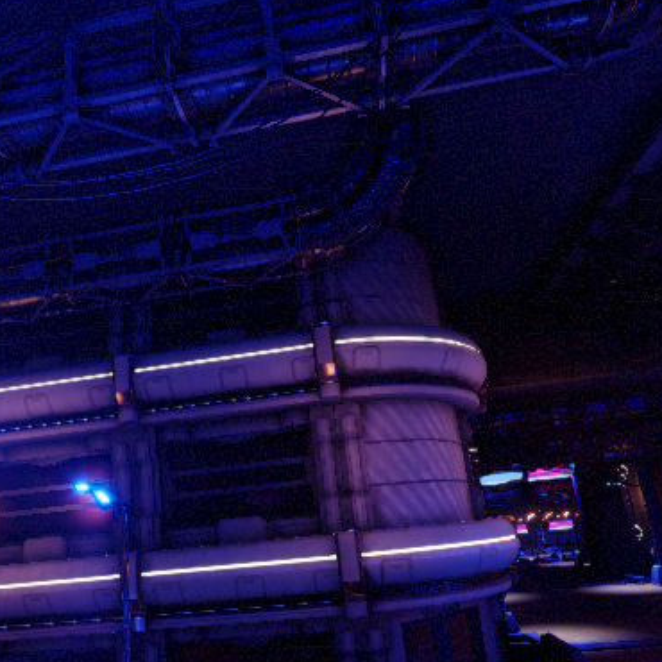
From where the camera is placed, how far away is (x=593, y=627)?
23.3 m

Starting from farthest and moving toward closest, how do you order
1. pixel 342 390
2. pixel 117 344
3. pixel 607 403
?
pixel 607 403 → pixel 117 344 → pixel 342 390

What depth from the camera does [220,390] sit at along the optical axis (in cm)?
1325

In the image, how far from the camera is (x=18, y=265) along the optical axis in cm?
1192

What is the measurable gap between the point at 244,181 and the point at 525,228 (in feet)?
28.2

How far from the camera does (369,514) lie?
12.6 m

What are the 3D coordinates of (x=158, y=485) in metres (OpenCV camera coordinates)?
(-4.24, 3.79, 13.21)

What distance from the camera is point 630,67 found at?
480 inches

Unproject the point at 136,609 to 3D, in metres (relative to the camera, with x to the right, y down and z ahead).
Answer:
(-4.25, 6.08, 11.44)

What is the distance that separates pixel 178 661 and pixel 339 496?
536 centimetres

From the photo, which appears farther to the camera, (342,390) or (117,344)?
(117,344)

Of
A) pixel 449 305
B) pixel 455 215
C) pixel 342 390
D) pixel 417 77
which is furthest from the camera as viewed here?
pixel 449 305

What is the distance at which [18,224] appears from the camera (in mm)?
13564

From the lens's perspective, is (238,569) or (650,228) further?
(650,228)

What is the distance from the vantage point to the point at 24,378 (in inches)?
528

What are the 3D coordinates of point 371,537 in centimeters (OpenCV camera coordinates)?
(81, 441, 1182)

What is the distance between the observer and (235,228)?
11865 mm

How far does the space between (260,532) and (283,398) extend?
3.16 m

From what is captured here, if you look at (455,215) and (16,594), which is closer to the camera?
(16,594)

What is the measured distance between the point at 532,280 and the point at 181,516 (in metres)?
14.8

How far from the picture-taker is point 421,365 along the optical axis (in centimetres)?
1368

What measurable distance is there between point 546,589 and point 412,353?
29430 millimetres

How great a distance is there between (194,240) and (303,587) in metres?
7.53
